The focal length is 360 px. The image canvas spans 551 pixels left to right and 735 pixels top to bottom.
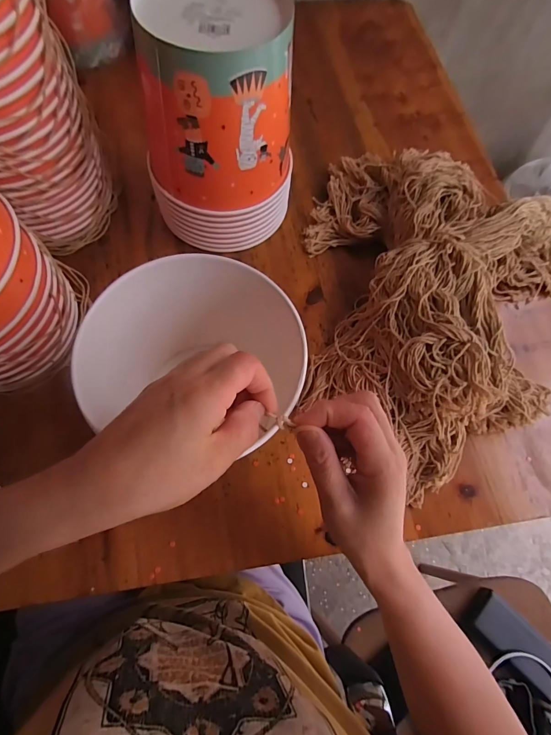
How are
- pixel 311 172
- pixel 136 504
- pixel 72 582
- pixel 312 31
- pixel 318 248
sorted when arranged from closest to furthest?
pixel 136 504 < pixel 72 582 < pixel 318 248 < pixel 311 172 < pixel 312 31

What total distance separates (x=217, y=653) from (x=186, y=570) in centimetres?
7.1

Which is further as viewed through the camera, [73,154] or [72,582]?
[73,154]

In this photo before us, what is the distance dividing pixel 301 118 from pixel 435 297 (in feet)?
1.19

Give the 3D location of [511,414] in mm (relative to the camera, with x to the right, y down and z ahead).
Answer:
(237, 50, 370)

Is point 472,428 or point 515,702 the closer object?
point 472,428

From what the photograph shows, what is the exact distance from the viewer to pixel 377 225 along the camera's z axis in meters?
0.45

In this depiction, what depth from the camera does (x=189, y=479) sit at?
0.594 ft

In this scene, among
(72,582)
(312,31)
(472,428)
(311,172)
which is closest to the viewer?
(72,582)

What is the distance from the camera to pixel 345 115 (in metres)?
0.56

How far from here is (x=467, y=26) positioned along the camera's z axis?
2.490 ft

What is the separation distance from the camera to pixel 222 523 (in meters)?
0.33

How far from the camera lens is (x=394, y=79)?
1.964 feet

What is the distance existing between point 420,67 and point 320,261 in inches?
16.40

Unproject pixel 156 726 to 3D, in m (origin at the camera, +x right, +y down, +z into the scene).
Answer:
(-0.072, 0.216, 0.194)

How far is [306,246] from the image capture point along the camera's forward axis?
1.496 ft

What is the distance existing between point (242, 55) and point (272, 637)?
525mm

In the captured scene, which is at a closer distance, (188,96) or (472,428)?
(188,96)

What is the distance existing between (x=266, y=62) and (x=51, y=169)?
9.22 inches

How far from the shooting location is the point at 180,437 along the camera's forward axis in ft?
0.58

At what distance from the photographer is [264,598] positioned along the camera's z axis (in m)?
0.41

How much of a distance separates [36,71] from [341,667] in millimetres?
695

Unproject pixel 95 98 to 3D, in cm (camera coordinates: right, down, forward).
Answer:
(-25.6, -37.7, 51.8)
